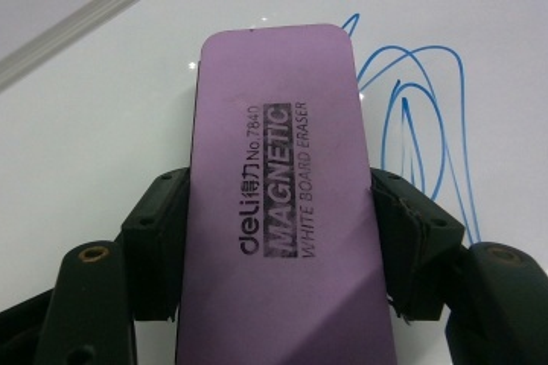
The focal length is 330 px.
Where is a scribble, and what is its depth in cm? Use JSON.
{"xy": [420, 166], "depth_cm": 11.8}
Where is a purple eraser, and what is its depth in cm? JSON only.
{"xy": [283, 304], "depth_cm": 7.4}
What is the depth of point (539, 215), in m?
0.107
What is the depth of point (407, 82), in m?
0.131
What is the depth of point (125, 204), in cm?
12.7
